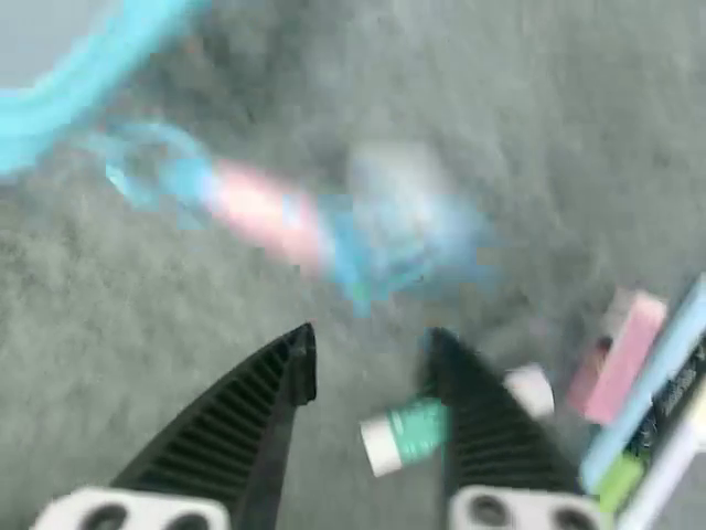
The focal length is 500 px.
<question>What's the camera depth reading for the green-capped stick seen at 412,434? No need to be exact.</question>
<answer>20cm</answer>
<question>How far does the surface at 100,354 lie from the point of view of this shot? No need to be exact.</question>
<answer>20cm</answer>
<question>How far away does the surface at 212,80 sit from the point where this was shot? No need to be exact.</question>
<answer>19cm</answer>
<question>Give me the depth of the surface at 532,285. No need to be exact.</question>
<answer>22cm</answer>
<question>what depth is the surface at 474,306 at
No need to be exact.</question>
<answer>22cm</answer>
